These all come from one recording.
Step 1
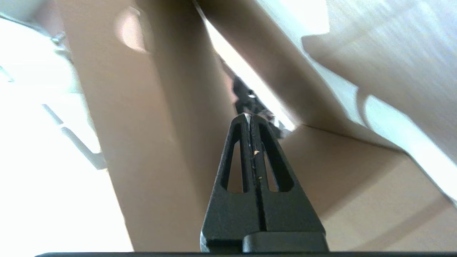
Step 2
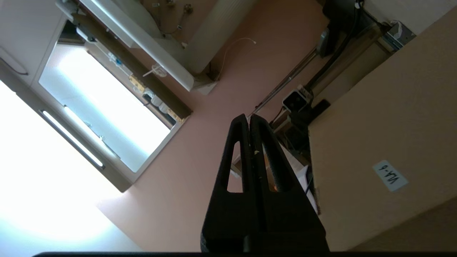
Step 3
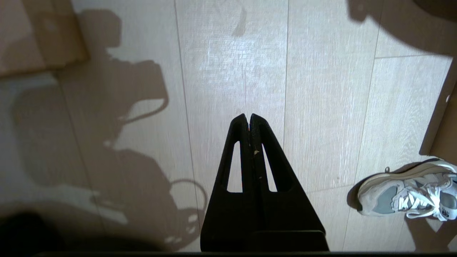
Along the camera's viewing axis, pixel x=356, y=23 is 0.5 m out.
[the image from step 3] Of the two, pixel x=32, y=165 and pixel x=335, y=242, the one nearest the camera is pixel x=32, y=165.
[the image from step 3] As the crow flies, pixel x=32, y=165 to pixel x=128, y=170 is 0.2 m.
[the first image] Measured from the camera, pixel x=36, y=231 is 1.5 m away.
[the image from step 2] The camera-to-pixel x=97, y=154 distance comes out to 1.7 m.
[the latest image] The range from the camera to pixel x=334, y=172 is 0.6 m.
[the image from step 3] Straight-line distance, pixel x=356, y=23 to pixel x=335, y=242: 0.6 m.
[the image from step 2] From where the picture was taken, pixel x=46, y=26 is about 1.5 m away.
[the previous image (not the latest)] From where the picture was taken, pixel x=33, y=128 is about 1.7 m away.
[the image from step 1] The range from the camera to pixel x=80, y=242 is 1.5 m.
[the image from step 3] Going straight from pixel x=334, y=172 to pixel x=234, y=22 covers 0.5 m.
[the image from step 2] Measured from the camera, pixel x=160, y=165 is 1.7 m away.
